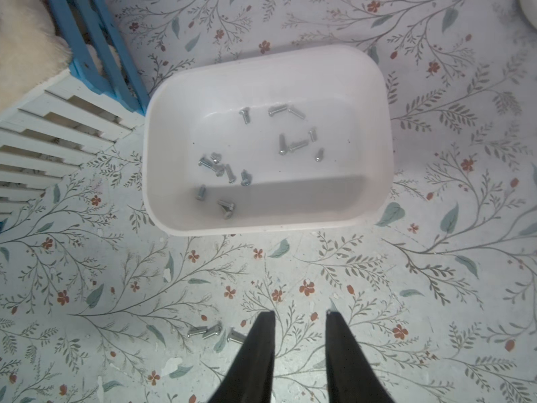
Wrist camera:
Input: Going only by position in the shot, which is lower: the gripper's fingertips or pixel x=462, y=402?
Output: pixel x=462, y=402
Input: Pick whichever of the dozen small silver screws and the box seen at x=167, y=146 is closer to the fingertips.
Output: the dozen small silver screws
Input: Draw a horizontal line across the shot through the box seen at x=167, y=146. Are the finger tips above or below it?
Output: below
